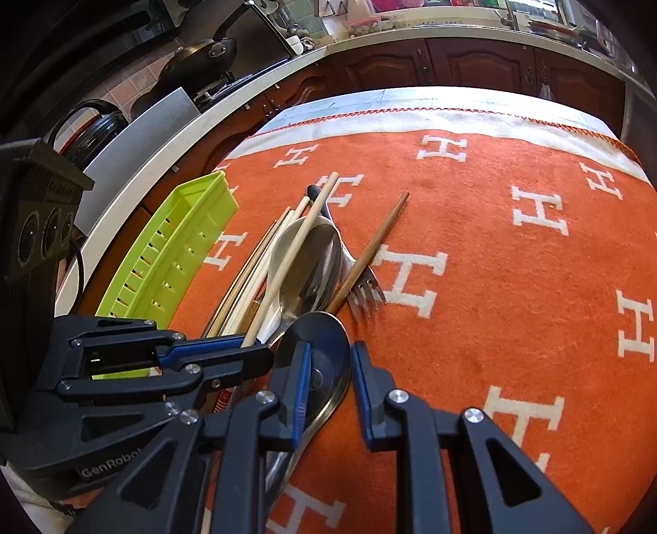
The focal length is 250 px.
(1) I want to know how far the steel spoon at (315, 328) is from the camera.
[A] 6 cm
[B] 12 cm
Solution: [B] 12 cm
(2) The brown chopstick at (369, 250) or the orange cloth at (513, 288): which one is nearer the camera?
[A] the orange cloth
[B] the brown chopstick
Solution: [A] the orange cloth
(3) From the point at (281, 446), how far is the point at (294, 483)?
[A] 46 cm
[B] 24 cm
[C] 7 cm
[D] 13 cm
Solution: [C] 7 cm
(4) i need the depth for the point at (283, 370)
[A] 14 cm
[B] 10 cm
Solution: [B] 10 cm
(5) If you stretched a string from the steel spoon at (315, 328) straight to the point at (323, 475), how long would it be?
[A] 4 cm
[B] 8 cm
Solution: [B] 8 cm
